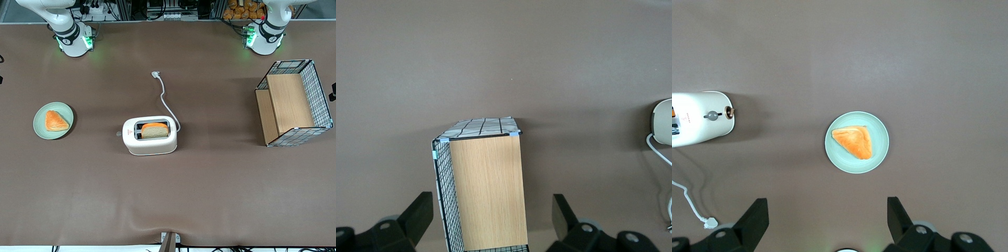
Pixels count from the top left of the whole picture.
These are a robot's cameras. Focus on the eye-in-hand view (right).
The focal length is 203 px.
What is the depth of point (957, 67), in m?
0.62
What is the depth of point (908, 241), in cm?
8.6
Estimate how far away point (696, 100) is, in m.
0.48
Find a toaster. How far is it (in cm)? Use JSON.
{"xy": [700, 118], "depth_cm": 47.8}
